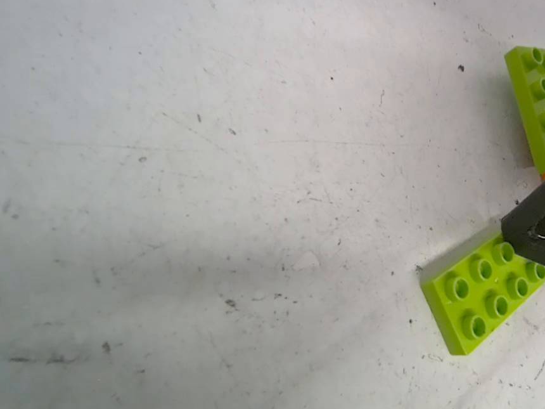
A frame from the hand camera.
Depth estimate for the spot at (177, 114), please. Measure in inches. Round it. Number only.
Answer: 6
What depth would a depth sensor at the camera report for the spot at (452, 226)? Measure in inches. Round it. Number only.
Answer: 7
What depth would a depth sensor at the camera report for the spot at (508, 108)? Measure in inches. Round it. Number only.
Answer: 8
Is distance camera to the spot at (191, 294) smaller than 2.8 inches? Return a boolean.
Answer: false
